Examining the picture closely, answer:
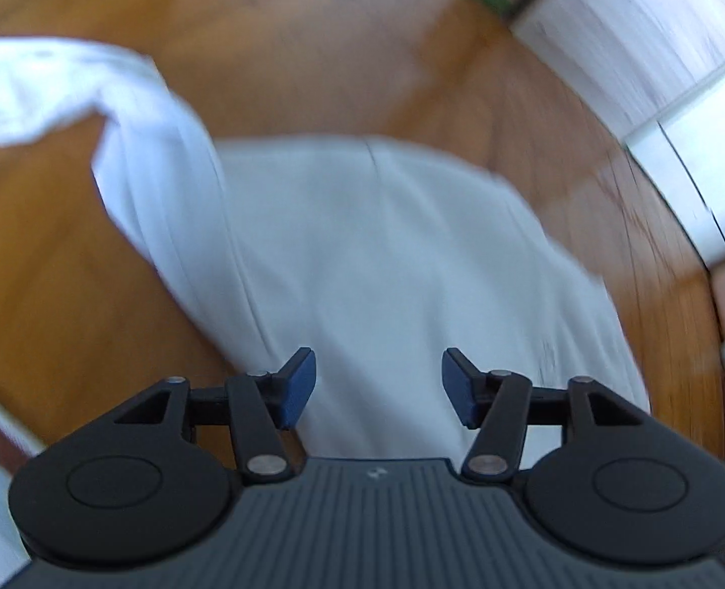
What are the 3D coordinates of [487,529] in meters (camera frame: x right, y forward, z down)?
(0.019, 0.050, 0.038)

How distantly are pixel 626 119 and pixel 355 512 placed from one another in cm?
112.5

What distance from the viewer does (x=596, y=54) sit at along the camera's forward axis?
666 millimetres

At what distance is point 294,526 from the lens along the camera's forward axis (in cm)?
5.3

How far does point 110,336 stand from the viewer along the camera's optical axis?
0.147m

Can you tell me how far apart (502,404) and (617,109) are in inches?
41.73

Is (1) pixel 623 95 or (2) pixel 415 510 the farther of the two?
(1) pixel 623 95

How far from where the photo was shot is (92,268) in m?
0.152

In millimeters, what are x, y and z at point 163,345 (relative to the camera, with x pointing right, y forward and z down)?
(-92, 160, 25)

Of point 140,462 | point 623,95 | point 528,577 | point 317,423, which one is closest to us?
point 528,577

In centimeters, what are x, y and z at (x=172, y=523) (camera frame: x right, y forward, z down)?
(-3.1, 4.9, 3.8)

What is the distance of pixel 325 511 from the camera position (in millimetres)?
57

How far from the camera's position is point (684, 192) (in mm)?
861

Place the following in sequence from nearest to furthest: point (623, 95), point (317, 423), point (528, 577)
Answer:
point (528, 577) → point (317, 423) → point (623, 95)

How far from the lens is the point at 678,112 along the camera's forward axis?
26.96 inches

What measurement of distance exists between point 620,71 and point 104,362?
1.095 meters

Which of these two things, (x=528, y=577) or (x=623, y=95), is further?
(x=623, y=95)

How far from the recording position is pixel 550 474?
0.195ft

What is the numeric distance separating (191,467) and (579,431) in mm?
80

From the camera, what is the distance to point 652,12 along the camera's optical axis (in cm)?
50.5

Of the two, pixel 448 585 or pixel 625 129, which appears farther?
pixel 625 129

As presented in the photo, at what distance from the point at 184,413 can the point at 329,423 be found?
0.313 feet

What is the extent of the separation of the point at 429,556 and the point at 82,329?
0.168m
